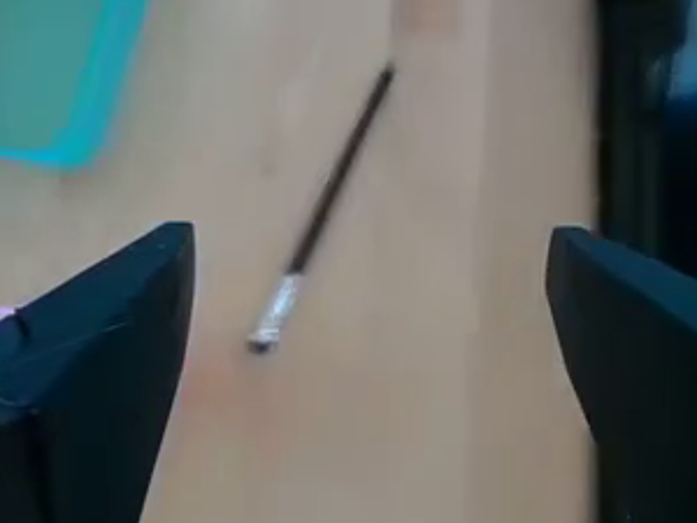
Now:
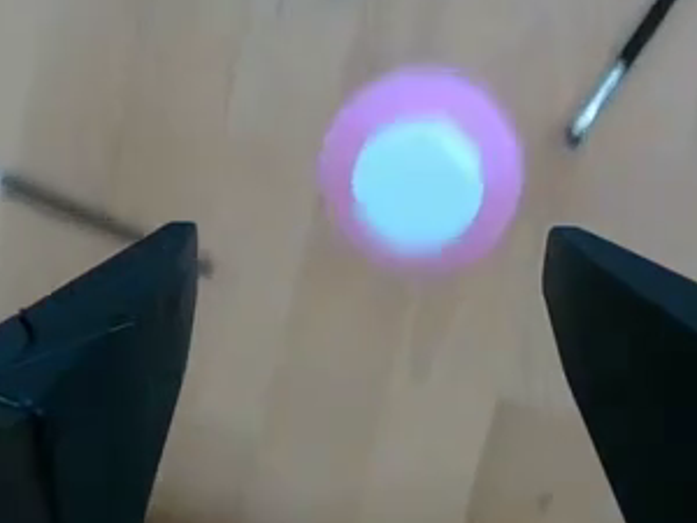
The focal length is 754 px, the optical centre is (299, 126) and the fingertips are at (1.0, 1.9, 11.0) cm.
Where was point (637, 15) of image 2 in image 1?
[302, 226]
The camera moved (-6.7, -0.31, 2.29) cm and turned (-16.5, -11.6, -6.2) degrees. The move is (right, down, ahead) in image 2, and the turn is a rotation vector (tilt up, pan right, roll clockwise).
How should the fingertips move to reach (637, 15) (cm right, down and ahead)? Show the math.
Same point in image 1: (302, 226)
Lens distortion: small
With the camera's turn undone = (302, 226) rotated by (16.5, 11.6, 6.2) degrees = (459, 15)
Parallax in x = 459 - 637 = -178 px
Pixels from centre = 459 - 299 = 160 px
Depth = (focal length * move right - pixels from centre * move ahead) / parallax = (754 * (-6.7) - 160 * 2.29) / (-178) = (-5051.8 - 366.4) / (-178) = -5418.2 / (-178) = 30.4 cm
Right of the camera = (x - centre x) * depth / focal length = (637 - 299) * 30.4 / 754 = 13.6 cm
Down from the camera = (y - centre y) * depth / focal length = (15 - 126) * 30.4 / 754 = -4.5 cm
From the fingertips = (right, down, depth) - fingertips = (13.6, -4.5, 30.4) - (1.0, 1.9, 11.0) = (12.6, -6.4, 19.4) cm
Between the fingers? no
